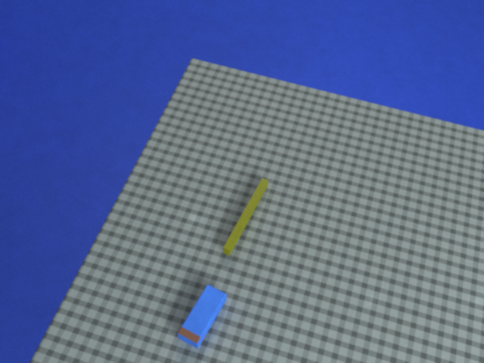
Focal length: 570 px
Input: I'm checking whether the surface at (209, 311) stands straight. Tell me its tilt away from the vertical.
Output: 90°
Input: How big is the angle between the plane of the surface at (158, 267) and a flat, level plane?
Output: 0°
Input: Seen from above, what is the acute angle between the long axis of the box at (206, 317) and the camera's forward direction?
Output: 25°
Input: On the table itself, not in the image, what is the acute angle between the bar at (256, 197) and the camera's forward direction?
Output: 23°
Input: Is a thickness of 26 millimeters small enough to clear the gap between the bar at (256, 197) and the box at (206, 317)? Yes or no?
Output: yes
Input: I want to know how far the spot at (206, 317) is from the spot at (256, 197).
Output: 171 millimeters
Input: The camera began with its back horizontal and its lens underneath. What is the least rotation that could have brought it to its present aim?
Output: 35°
